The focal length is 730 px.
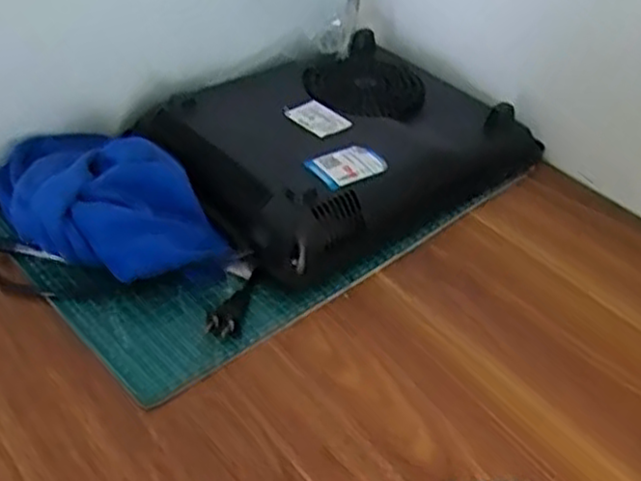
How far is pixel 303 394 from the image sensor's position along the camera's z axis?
0.531 m

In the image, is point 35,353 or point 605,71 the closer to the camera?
point 35,353

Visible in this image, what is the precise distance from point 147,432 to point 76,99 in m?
0.379

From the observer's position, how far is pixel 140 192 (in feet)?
1.937

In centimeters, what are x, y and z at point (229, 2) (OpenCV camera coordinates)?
(-9.6, -25.0, 77.8)

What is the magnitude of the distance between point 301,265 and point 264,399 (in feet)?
0.377

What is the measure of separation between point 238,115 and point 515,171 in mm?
289

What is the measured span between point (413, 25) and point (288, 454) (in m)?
0.604

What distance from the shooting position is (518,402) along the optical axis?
0.517m

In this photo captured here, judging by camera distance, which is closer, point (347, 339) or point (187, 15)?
point (347, 339)

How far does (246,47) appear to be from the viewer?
2.785 ft

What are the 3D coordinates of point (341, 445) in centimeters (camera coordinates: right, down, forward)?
(1.4, 13.9, 49.6)

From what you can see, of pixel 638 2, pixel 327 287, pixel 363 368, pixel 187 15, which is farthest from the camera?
pixel 187 15

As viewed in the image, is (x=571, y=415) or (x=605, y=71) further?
(x=605, y=71)

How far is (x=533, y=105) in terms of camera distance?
744mm

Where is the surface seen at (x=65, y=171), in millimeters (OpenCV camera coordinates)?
(-209, -56, 613)

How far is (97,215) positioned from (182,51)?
28.3 cm

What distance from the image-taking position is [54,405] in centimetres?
52.8

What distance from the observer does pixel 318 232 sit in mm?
603

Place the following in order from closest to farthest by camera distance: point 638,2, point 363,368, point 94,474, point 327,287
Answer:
point 94,474 → point 363,368 → point 327,287 → point 638,2

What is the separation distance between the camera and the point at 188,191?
0.617m

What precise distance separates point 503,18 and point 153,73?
458 millimetres

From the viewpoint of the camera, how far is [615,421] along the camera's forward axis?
1.675 ft
